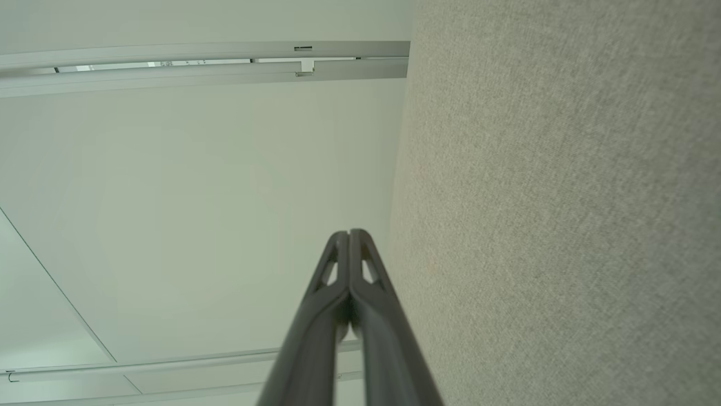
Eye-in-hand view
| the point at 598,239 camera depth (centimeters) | 14.9 |
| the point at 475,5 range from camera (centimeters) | 23.1 |
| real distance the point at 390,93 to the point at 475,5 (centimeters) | 52.8 |
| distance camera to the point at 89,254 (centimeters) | 88.2 |
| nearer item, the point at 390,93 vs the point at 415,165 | point at 415,165 |
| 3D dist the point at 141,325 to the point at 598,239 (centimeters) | 131.4 |
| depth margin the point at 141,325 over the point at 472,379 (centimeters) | 81.3 |
